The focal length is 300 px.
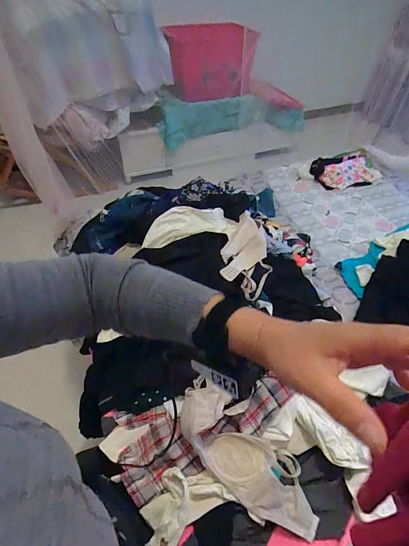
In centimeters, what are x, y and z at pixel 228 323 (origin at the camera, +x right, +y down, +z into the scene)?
(2.2, 4.5, 26.6)

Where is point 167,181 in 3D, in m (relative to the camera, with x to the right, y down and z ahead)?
(-0.319, -0.785, 2.559)

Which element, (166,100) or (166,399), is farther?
(166,100)

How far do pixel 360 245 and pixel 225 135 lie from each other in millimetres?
1594

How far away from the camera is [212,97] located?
209.2 centimetres

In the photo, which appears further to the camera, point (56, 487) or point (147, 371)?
point (147, 371)

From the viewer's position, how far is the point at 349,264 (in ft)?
4.00

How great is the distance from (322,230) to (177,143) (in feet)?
4.87

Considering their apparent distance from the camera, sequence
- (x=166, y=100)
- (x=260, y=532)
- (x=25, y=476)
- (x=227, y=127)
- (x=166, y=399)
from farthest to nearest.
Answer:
(x=227, y=127), (x=166, y=100), (x=166, y=399), (x=260, y=532), (x=25, y=476)

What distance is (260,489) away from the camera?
2.192ft

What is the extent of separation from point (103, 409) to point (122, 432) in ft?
0.34

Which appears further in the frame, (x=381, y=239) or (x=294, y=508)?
(x=381, y=239)

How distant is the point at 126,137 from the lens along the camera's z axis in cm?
228.8

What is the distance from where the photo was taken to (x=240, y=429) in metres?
0.75

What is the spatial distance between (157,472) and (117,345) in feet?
1.16

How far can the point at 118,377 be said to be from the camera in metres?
0.89

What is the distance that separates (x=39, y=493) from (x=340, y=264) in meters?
1.24

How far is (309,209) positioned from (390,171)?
0.65 meters

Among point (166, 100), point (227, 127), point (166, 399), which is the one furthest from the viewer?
point (227, 127)

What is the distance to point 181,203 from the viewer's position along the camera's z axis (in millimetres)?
1212

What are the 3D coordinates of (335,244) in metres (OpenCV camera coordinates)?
(0.585, -0.129, 1.328)

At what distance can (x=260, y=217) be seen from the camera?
1.35 metres

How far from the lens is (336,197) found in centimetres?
154.4
